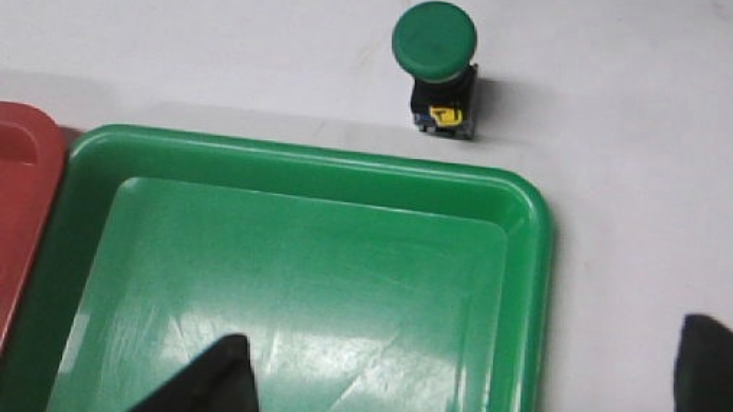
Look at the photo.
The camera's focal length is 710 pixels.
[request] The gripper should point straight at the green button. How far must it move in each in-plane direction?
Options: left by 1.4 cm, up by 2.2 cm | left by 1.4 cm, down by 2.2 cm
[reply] left by 1.4 cm, up by 2.2 cm
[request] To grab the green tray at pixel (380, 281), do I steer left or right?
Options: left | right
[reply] left
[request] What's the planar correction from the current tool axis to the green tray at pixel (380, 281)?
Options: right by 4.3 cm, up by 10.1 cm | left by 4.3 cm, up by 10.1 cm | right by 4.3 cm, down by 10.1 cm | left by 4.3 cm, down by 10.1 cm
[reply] left by 4.3 cm, down by 10.1 cm
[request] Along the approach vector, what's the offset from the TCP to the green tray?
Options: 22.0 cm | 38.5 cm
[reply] 22.0 cm
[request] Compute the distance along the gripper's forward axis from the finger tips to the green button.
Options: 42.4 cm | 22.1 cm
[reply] 22.1 cm
